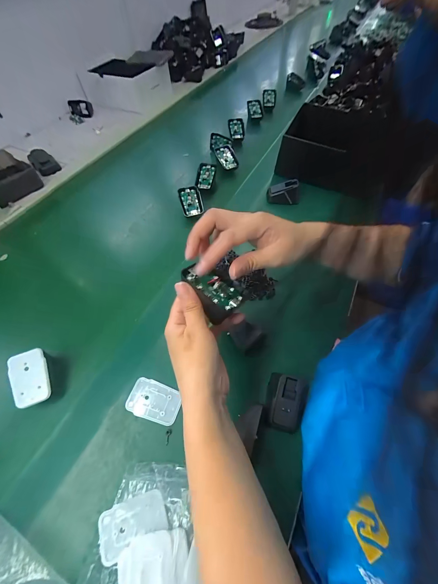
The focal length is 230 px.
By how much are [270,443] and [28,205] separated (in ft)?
2.244

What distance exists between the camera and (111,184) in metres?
0.723

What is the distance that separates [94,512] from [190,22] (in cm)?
147.0

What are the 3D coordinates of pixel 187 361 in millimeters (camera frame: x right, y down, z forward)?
(-28, 63, 209)

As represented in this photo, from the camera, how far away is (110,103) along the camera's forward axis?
2.578 ft

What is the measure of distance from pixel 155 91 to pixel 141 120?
0.344ft

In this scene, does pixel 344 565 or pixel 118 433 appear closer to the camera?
pixel 344 565

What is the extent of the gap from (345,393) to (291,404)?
0.097 m

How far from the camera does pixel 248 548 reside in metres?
0.175

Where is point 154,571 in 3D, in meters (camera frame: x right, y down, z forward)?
(-0.063, 0.274, 0.227)

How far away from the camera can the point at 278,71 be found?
1.281 meters

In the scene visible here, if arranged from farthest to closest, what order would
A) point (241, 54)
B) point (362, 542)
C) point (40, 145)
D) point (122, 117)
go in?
point (241, 54) → point (122, 117) → point (40, 145) → point (362, 542)

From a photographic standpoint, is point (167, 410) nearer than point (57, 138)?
Yes

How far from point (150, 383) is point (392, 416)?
0.271 m

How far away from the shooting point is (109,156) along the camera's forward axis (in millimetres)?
651

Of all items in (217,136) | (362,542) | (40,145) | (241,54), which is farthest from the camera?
(241,54)

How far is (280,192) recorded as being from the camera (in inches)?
19.94

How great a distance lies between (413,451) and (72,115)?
106.7 centimetres

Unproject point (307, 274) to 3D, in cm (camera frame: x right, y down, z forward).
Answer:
(14.7, -2.9, 38.3)

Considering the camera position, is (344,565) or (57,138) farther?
(57,138)

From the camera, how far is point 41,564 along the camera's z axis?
23.3 centimetres

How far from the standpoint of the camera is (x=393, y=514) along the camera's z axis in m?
0.136

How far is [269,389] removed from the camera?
0.322 metres
